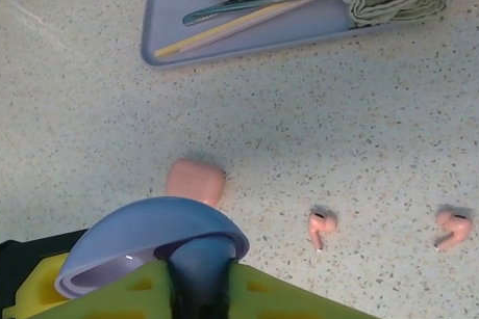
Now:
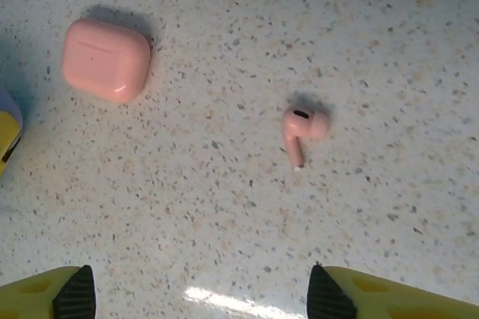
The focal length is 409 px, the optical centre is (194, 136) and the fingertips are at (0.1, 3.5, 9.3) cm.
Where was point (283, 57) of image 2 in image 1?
[307, 184]
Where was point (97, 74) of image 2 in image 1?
[190, 191]
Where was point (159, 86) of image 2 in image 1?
[228, 201]
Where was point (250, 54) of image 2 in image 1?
[287, 182]
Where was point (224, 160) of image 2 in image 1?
[271, 248]
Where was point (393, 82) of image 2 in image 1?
[371, 199]
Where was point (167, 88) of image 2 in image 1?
[233, 203]
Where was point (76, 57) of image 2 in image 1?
[177, 181]
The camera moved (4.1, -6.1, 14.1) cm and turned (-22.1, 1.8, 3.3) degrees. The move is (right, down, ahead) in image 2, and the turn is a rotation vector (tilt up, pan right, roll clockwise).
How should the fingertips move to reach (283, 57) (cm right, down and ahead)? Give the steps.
Same point in image 1: (307, 184)
Lens distortion: small
Without the rotation = (307, 184) rotated by (22.1, -1.8, -3.3) degrees = (295, 17)
Shift in y = 17 - 57 = -40 px
Pixels from centre = 17 - 136 = -119 px
Depth = (focal length · move down - pixels from centre · move ahead) / shift = (409 · (-6.1) - (-119) · 14.1) / (-40) = (-2494.9 - (-1677.9)) / (-40) = -817 / (-40) = 20.4 cm
Right of the camera = (x - centre x) · depth / focal length = (283 - 194) · 20.4 / 409 = 4.4 cm
Down from the camera = (y - centre y) · depth / focal length = (57 - 136) · 20.4 / 409 = -3.9 cm
From the fingertips = (right, down, depth) - fingertips = (4.4, -3.9, 20.4) - (0.1, 3.5, 9.3) = (4.3, -7.4, 11.1) cm
Is that point where the fingertips would close? no
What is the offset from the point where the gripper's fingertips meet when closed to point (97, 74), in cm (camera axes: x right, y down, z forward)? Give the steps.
Same point in image 1: (190, 191)
Lens distortion: small
Without the rotation = (190, 191) rotated by (22.1, -1.8, -3.3) degrees = (175, 31)
Shift in x = 175 - 97 = 78 px
Pixels from centre = 175 - 194 = -19 px
Depth = (focal length · move right - pixels from centre · move ahead) / shift = (409 · 4.1 - (-19) · 14.1) / 78 = (1676.9 - (-267.9)) / 78 = 1944.8 / 78 = 24.9 cm
Right of the camera = (x - centre x) · depth / focal length = (97 - 194) · 24.9 / 409 = -5.9 cm
Down from the camera = (y - centre y) · depth / focal length = (74 - 136) · 24.9 / 409 = -3.8 cm
From the fingertips = (right, down, depth) - fingertips = (-5.9, -3.8, 24.9) - (0.1, 3.5, 9.3) = (-6.0, -7.3, 15.6) cm
Is that point where the fingertips would close? no
